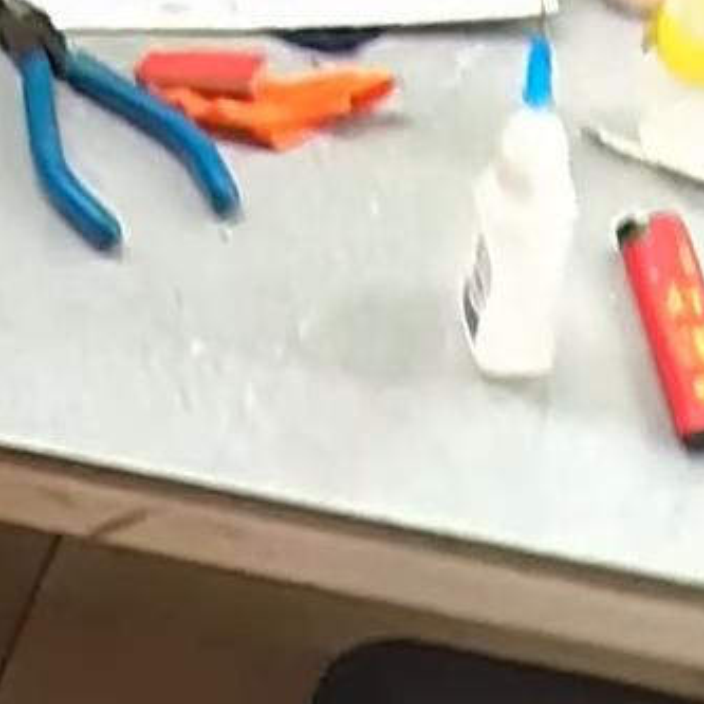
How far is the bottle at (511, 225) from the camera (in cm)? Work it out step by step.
Edges: (541, 31), (495, 379)
True span ≈ 8.2 cm
Span in pixels = √((541 - 495)² + (379 - 31)²) = 351 px
Focal length ≈ 1450 px
Distance = focal length × true span / span in pixels = 1450 × 8.2 / 351 = 33.9 cm
